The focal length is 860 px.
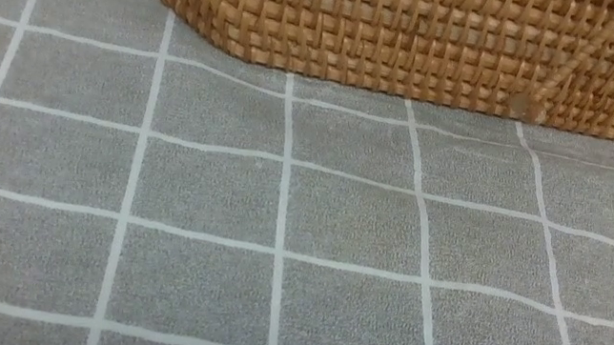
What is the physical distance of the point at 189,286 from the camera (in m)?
0.248

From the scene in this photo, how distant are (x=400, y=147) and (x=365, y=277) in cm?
7.0

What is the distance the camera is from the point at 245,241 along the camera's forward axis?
26.7 centimetres

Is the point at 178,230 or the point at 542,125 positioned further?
the point at 542,125

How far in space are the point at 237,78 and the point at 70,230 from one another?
99mm

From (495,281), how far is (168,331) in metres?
0.113

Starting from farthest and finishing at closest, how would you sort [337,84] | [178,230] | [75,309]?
1. [337,84]
2. [178,230]
3. [75,309]

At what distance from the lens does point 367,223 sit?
0.946 feet

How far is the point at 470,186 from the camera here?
318 millimetres

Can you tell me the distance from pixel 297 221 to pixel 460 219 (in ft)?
0.202

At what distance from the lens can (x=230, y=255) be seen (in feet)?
0.856

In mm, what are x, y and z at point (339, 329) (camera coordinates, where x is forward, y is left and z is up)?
(252, -10, -46)

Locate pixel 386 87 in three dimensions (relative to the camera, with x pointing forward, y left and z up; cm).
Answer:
(34.1, -3.1, 3.3)

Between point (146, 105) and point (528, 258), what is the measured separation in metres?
0.143

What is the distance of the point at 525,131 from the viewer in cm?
35.3

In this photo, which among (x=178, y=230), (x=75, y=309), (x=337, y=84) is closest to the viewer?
(x=75, y=309)

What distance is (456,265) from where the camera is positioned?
286 millimetres

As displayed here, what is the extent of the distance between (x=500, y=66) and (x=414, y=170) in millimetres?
57

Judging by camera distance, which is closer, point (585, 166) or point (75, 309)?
point (75, 309)

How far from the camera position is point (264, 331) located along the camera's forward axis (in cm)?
24.4

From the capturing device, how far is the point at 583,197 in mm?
333

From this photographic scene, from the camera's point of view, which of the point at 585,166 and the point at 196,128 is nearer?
the point at 196,128

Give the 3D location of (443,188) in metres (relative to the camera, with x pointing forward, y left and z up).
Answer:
(0.313, -0.050, -0.006)
